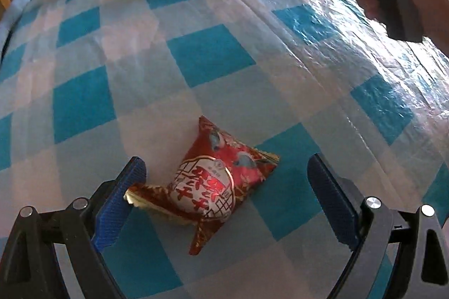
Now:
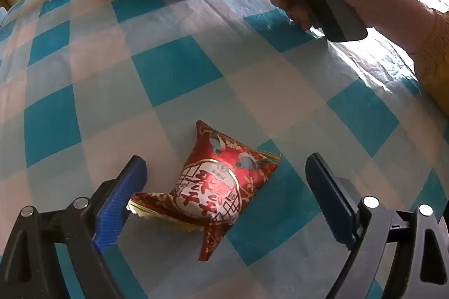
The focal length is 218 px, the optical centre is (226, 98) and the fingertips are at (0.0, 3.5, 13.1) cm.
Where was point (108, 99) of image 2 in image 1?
[143, 79]
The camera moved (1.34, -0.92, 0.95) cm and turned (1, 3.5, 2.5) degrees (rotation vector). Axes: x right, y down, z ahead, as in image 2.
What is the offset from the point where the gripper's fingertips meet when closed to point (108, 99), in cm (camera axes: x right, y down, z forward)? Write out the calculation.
Same point in image 1: (143, 79)
Lens distortion: too large to triangulate
Depth ≈ 14.0 cm
Right of the camera ≈ -8.4 cm
Down from the camera ≈ 0.0 cm
From the fingertips = (right, down, depth) - fingertips = (-8.4, 0.0, 14.0) - (0.0, 3.5, 13.1) = (-8.4, -3.5, 0.9) cm
Between the fingers? no
